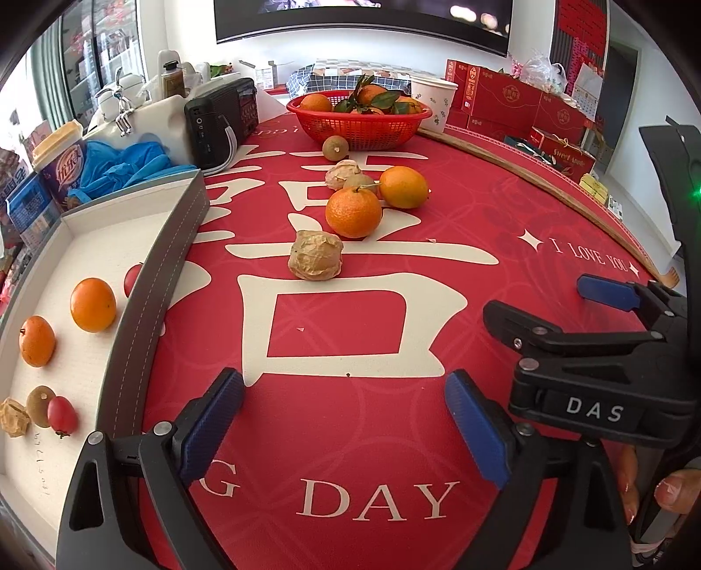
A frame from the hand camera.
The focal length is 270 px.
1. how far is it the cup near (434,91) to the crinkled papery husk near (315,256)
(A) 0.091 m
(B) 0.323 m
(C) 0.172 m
B
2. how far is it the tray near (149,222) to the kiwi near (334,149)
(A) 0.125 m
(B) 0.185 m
B
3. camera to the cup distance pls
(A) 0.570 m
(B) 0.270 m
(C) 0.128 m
B
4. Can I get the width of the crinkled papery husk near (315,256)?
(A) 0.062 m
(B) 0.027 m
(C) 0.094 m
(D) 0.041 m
B
